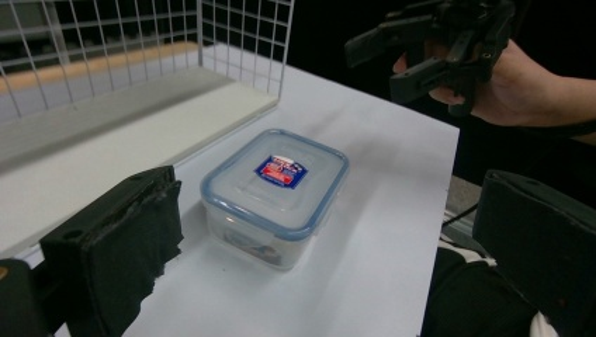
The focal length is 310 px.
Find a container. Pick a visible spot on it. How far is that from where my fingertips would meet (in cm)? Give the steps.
Where the fingertips would meet: at (324, 188), depth ~ 11.4 cm
Container: at (277, 191), depth ~ 23.2 cm
Forward = object depth - fingertip depth = 23.2 - 11.4 = 11.8 cm
Right of the fingertips ~ -2.5 cm
Down from the fingertips ~ 1.0 cm
Straight-line distance = sqrt(forward**2 + right**2 + down**2) = sqrt(11.8**2 + (-2.5)**2 + 1.0**2) = 12.1 cm
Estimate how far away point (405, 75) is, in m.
0.229
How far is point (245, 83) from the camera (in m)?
0.469
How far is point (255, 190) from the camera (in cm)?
22.9
